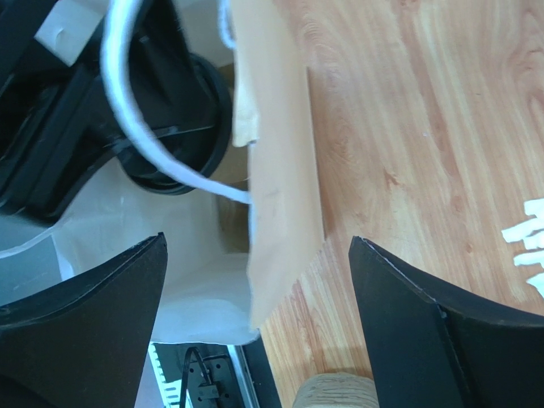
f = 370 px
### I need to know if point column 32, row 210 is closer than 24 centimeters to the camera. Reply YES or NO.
YES

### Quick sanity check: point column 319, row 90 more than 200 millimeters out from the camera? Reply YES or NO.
YES

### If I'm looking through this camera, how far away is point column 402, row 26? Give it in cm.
40.3 centimeters

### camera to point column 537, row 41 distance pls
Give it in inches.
14.7 inches

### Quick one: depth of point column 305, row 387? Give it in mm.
409 millimeters

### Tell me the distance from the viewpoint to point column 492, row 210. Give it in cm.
39.6 centimeters

